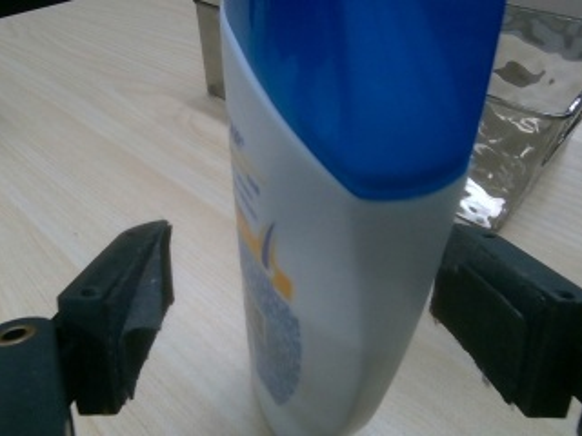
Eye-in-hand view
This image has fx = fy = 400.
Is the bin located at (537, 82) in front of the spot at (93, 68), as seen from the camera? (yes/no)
yes

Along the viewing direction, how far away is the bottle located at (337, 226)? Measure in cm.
6.3 centimetres

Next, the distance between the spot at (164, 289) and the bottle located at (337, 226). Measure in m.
0.051 metres

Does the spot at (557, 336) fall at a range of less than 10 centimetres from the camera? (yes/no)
yes

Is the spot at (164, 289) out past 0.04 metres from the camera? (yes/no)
yes

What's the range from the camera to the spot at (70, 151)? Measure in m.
0.281 metres

